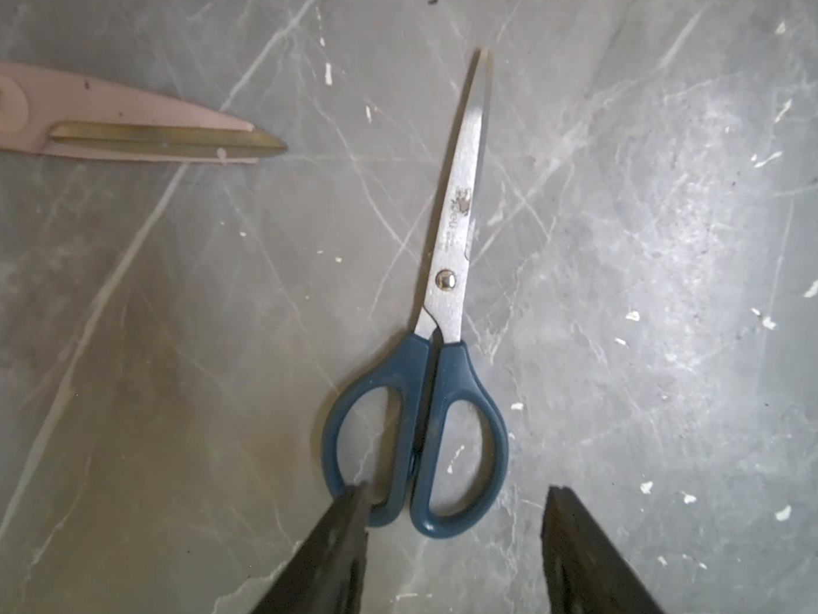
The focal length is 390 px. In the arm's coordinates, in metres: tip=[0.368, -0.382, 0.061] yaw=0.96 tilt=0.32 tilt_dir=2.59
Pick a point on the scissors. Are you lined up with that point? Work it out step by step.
Scissors: pixel (445, 384)
Going straight down, the gripper lands at: (454, 410)
Error right in the picture ≈ -0.002 m
Error up in the picture ≈ 0.010 m
Picture right, in the arm's axes = (cos(yaw), sin(yaw)) = (cos(0.96), sin(0.96)) = (0.574, 0.819)
Picture up, in the arm's axes = (-sin(yaw), cos(yaw)) = (-0.819, 0.574)
Move = error right * picture right + error up * picture up = -0.002 * (0.574, 0.819) + 0.010 * (-0.819, 0.574) = (-0.009, 0.004) m
Goal = tip + move = (0.368, -0.382) + (-0.009, 0.004) = (0.359, -0.378) m
Distance to move = sqrt((-0.009)^2 + 0.004^2) = 0.010 m
Lined up (within 0.02 m)? 0.010 < 0.02, so yes
